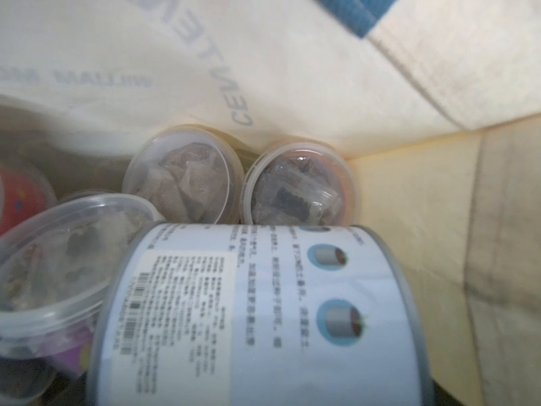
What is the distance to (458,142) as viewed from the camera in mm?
85

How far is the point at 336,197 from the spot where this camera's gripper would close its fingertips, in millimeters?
76

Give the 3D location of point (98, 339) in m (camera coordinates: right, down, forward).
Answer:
(-0.044, 0.033, 0.055)

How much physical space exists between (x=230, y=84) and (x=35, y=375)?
0.131m

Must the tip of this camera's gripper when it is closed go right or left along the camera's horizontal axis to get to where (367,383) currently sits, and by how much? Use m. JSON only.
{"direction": "right", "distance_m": 0.030}

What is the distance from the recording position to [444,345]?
0.085 metres

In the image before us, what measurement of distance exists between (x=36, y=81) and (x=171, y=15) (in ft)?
0.216

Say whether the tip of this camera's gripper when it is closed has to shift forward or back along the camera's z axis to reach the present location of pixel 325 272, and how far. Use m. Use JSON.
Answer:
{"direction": "back", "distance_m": 0.026}

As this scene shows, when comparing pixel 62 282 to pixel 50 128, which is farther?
pixel 50 128

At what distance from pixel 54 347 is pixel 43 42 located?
9.9cm

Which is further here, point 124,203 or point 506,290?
point 124,203

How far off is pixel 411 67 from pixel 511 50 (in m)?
0.022

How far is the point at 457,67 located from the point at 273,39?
5.5 cm

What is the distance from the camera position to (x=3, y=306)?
0.232ft

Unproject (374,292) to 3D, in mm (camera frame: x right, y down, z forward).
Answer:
(29, 24, 67)

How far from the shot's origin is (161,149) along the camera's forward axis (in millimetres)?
137

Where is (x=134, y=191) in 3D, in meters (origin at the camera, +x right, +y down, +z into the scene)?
(-0.085, -0.007, 0.135)

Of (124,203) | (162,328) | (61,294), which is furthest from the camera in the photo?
(124,203)

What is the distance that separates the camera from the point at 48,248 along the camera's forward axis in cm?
8.5

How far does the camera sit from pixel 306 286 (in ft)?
0.217

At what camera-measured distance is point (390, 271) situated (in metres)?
0.071

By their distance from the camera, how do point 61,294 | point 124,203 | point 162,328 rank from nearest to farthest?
point 162,328 < point 61,294 < point 124,203

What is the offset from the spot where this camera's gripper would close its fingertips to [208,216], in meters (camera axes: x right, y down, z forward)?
(-0.030, -0.043, 0.035)

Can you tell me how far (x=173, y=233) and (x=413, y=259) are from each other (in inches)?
3.74

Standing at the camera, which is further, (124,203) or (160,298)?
(124,203)

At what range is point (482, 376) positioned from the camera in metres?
0.076

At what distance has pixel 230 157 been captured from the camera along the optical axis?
0.135 meters
